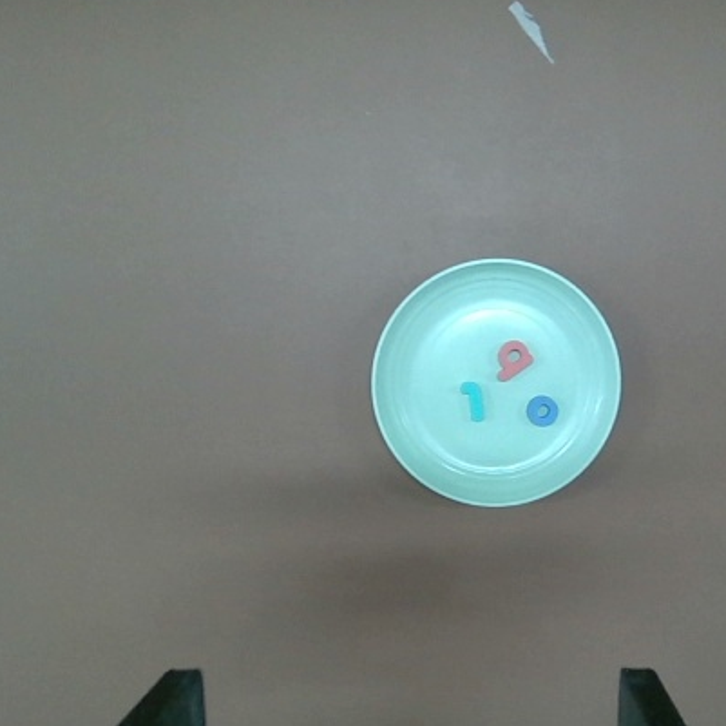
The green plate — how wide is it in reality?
approx. 197 millimetres

